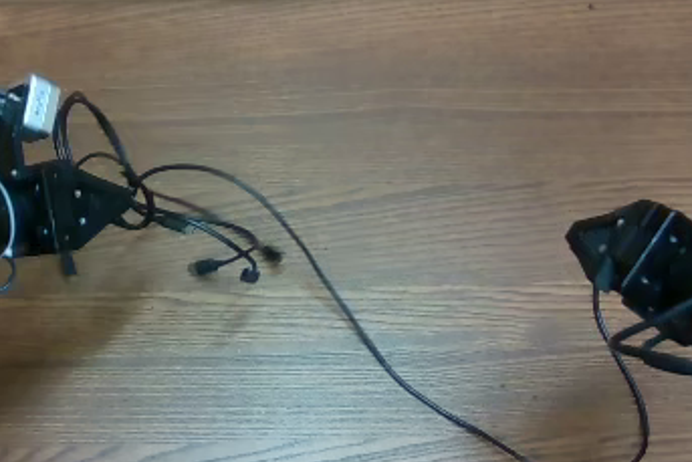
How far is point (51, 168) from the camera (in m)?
0.658
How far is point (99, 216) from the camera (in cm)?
72.8
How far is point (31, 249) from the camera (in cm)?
69.1
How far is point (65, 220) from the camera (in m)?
0.694
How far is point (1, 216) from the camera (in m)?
0.657
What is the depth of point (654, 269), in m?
0.610
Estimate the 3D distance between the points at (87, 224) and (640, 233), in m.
0.399
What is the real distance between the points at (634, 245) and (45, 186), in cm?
40.9
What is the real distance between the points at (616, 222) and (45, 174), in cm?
40.6
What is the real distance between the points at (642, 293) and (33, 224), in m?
0.427
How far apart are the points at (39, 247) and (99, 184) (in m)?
0.082
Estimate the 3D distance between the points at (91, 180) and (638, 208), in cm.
40.0
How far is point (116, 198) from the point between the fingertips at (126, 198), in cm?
1.4
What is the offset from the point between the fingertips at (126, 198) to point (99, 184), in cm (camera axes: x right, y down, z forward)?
-1.8, -0.8, -2.6
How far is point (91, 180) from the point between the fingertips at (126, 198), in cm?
4.2
